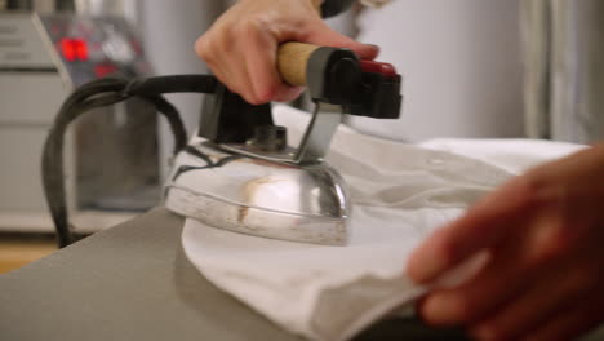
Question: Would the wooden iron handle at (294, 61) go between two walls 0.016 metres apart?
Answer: No.

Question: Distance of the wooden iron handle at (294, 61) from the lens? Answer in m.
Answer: 0.688

